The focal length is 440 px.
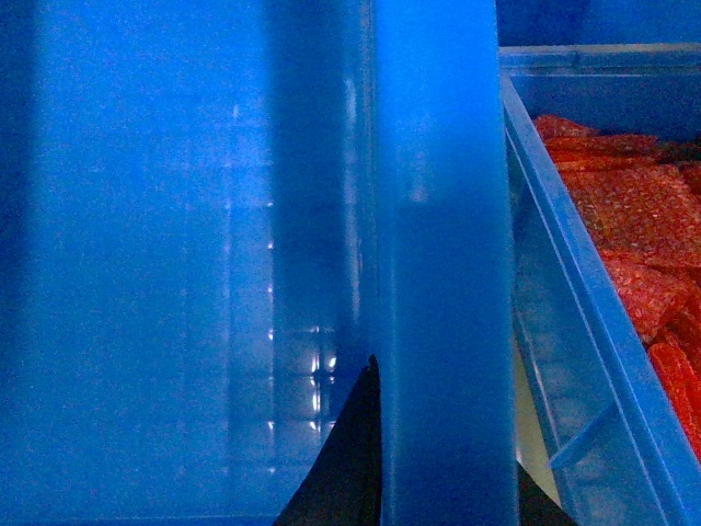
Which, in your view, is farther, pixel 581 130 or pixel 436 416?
pixel 581 130

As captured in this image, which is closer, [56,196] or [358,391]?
[358,391]

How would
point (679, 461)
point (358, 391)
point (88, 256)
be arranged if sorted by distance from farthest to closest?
point (88, 256) > point (679, 461) > point (358, 391)

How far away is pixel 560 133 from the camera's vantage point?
1.578 feet

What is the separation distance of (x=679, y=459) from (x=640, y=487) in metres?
0.024

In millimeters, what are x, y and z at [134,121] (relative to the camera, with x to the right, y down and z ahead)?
(-117, -79, 227)

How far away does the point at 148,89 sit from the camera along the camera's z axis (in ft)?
0.751

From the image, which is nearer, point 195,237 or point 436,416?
point 436,416

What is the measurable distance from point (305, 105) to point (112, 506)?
21.7 centimetres

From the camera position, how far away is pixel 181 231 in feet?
0.721

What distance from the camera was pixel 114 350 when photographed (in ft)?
0.685

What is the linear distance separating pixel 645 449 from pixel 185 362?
0.213m

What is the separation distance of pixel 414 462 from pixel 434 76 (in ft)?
0.181

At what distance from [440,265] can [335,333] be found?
0.530 ft

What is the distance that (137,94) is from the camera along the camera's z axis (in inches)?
9.01

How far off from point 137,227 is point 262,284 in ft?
0.232

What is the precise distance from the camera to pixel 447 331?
6.1 cm

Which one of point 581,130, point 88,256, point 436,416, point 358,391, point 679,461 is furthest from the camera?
point 581,130

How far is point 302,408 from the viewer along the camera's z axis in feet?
0.685

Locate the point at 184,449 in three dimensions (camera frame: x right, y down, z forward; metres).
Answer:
(-0.080, 0.082, 0.202)

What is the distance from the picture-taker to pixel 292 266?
0.218 m

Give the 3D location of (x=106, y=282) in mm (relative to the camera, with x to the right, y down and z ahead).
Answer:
(-124, 5, 216)

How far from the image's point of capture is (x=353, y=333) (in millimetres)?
221
